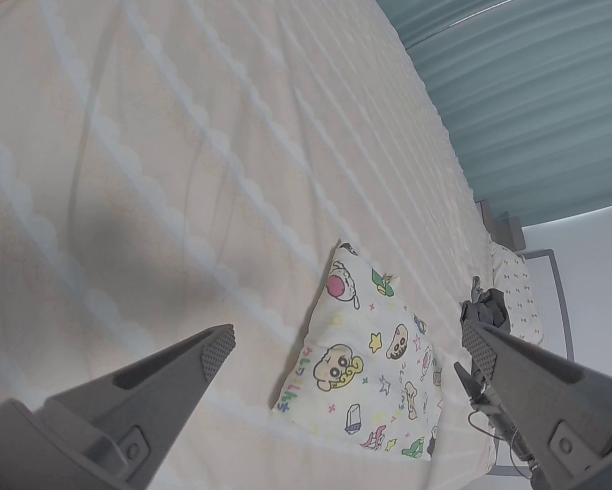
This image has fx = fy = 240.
Along the viewing direction, how far away is the spot at (543, 62)? Report lengths in metres. A rough figure will do.
Around 0.65 m
From the camera, how far is the spot at (398, 117)? Report lengths in metres. A rough figure will do.
Around 0.54 m
how far away is the spot at (219, 229) from the camera in this shot
Report lengths in metres. A rough figure will do.
Around 0.20 m
Where along the depth axis is the spot at (281, 234), counting from the camera? Report lengths in metres. A rough figure will do.
Around 0.24 m
